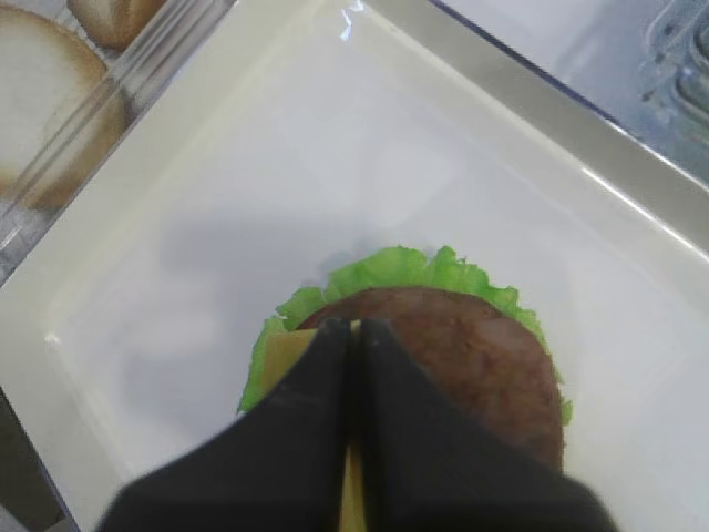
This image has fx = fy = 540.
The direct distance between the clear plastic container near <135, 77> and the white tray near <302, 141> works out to 82 millimeters.
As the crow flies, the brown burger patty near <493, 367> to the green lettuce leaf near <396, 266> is 54 millimeters.
